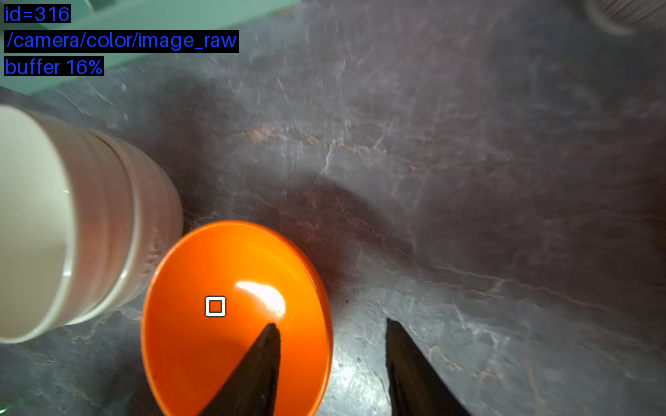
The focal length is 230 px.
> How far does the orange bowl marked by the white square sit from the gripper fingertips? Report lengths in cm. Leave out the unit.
9.4
